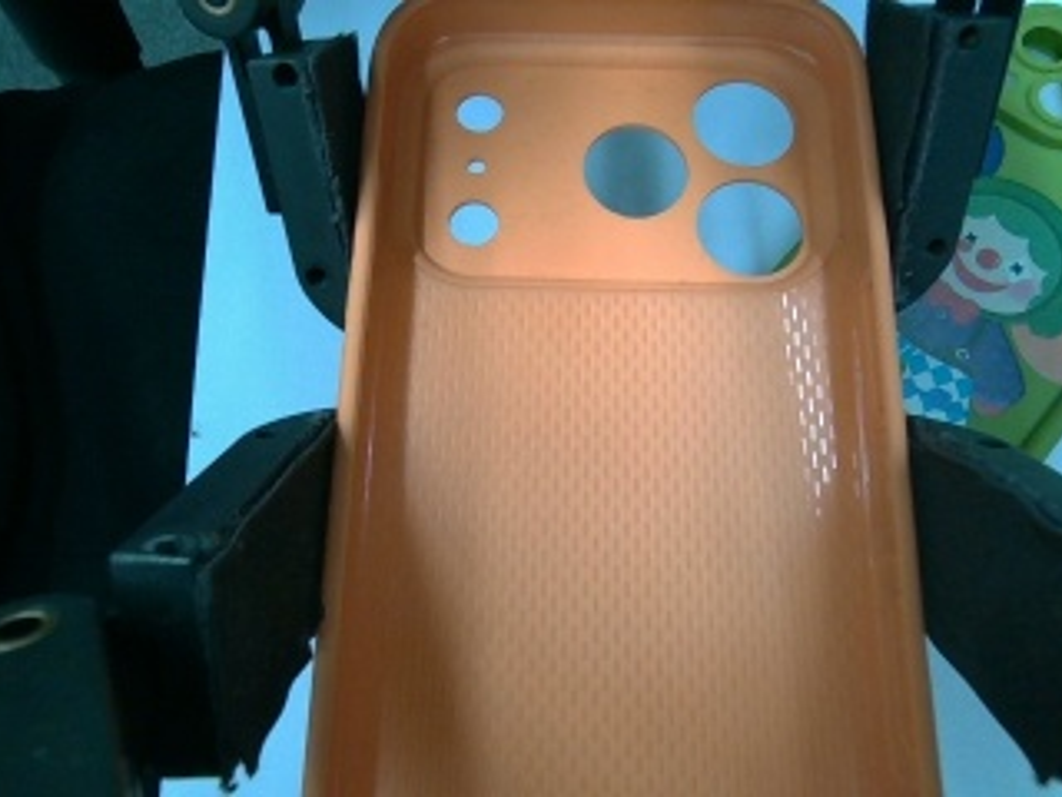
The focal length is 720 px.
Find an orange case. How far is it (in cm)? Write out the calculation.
Pixel: (625, 592)
Edge pixels: (343, 398), (897, 398)
Span in the image = 897 - 343 = 554 px
True span: about 6.7 cm
Depth = focal length * true span / span in the image = 720 * 6.7 / 554 = 8.7 cm
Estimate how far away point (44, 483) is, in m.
0.237
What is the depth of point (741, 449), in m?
0.091
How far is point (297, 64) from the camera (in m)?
0.090
